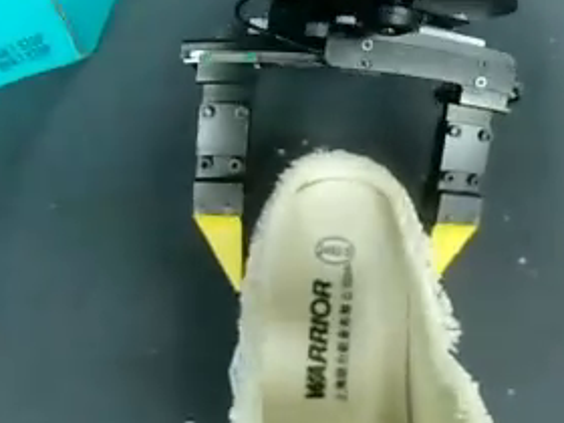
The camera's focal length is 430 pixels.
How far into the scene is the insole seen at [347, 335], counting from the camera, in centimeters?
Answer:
18 cm.
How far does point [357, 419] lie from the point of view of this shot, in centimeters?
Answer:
16 cm.
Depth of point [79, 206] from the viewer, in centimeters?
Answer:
22 cm.
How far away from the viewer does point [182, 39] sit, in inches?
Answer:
10 in.
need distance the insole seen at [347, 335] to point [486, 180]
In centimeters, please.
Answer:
13 cm.
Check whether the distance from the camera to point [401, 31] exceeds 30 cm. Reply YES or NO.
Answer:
NO.
